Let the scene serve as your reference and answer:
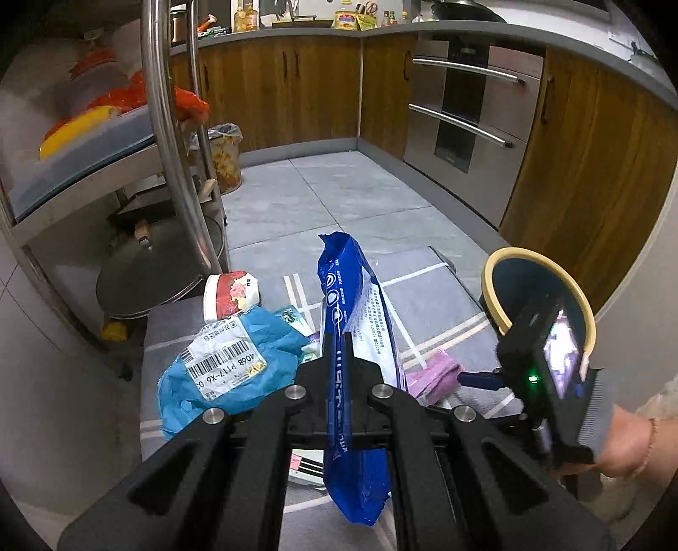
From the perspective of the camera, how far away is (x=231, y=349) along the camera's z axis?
9.30 inches

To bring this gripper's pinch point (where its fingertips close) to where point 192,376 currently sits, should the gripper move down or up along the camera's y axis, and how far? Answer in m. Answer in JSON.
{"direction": "down", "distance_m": 0.057}

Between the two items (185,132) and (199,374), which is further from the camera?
(185,132)

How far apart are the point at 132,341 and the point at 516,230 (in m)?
1.012

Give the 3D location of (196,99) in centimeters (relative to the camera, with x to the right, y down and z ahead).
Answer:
(-27.0, -34.6, 36.3)

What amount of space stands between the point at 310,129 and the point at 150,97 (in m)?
1.312

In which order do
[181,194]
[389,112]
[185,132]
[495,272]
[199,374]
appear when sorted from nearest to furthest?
[199,374]
[181,194]
[185,132]
[495,272]
[389,112]

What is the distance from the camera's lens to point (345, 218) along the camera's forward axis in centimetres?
96.1

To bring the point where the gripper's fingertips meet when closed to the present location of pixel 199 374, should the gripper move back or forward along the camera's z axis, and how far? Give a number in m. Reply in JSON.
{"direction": "forward", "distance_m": 0.077}

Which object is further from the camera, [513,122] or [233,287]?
[513,122]

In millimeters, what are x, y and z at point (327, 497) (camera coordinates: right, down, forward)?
(-9, 221, 193)

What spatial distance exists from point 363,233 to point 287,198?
39.5 cm

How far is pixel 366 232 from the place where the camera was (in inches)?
35.21

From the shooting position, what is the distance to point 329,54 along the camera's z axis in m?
1.023

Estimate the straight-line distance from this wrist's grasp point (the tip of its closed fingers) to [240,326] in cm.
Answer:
15.3

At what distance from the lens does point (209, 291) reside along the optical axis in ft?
1.115

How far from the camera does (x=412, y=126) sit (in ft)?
3.216

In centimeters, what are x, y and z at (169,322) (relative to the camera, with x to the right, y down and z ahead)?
(-25.6, 6.9, 33.7)

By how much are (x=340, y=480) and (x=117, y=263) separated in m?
0.619

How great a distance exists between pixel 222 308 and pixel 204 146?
0.653 metres

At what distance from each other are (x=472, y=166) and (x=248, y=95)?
1.119m

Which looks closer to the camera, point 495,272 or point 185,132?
point 185,132

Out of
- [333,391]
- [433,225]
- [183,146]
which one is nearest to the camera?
[333,391]

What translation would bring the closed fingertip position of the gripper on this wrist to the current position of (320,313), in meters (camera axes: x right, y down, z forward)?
(-0.022, 0.015, 0.233)

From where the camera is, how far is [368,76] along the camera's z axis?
43.90 inches

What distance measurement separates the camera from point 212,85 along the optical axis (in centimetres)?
93.1

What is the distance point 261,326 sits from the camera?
259mm
